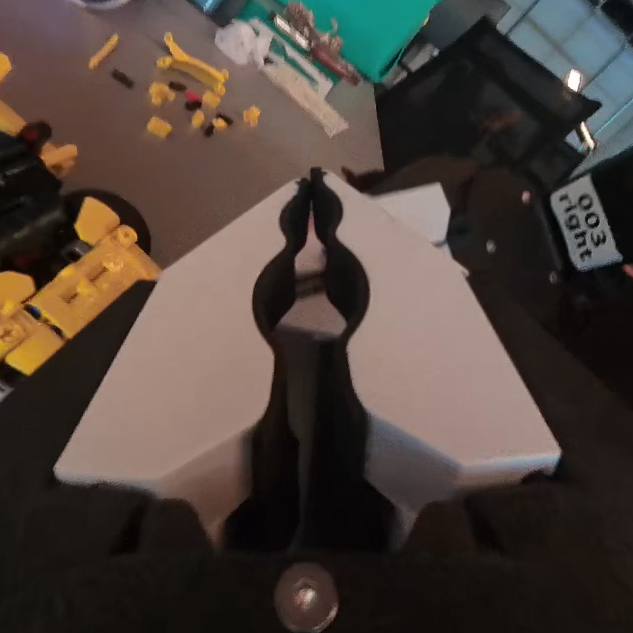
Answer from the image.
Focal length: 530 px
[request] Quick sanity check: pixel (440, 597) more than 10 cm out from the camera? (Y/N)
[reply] N
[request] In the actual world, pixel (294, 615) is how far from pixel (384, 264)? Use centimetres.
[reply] Approx. 6.0 cm
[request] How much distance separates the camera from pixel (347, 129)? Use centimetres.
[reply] Approx. 75.9 cm
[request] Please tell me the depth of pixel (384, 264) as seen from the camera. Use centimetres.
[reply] Approx. 9.9 cm
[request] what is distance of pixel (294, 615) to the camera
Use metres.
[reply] Approx. 0.056 m
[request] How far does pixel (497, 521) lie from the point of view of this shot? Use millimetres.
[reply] Approx. 65 mm
